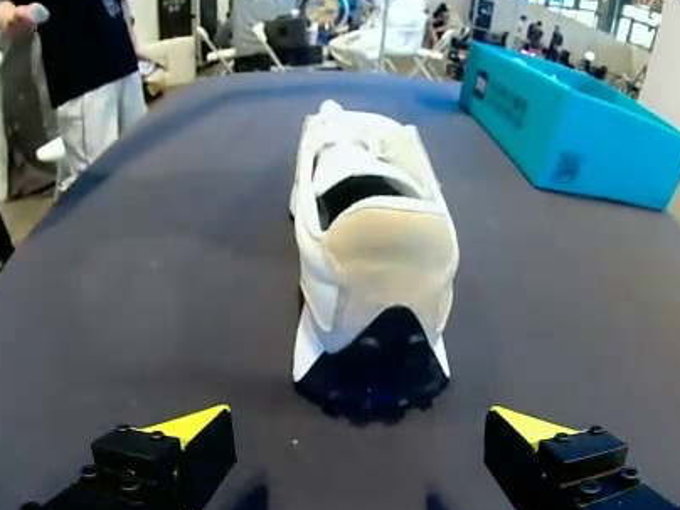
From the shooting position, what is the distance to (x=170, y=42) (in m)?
3.477

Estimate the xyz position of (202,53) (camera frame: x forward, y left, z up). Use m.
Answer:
(3.819, 1.796, 2.638)

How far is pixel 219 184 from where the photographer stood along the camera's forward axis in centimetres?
37.7

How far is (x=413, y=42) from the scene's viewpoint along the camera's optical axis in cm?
245.4

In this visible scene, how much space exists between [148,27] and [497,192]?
5.493m

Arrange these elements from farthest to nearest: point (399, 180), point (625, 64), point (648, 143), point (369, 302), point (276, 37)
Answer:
point (625, 64)
point (276, 37)
point (648, 143)
point (399, 180)
point (369, 302)

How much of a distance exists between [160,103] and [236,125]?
0.305 meters

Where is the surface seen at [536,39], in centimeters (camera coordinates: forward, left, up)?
(473.1, -335.6, 393.0)

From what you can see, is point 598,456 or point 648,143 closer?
point 598,456

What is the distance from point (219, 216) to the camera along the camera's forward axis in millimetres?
330

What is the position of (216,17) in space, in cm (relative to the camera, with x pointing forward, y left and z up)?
(394.4, 176.7, 334.9)

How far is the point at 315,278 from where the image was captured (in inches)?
6.22

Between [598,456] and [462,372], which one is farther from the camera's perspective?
[462,372]

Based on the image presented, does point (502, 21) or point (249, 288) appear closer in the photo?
point (249, 288)

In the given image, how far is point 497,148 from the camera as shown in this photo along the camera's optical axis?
48.8 centimetres

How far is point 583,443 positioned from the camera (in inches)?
2.54

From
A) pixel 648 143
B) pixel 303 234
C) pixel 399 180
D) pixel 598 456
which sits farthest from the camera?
pixel 648 143

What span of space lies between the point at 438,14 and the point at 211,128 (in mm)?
5863

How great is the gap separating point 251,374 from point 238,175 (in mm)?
255

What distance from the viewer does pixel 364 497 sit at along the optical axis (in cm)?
15.0

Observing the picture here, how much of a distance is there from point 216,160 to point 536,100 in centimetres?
42.1

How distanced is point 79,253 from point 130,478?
1.032 feet

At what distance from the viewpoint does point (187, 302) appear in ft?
0.812
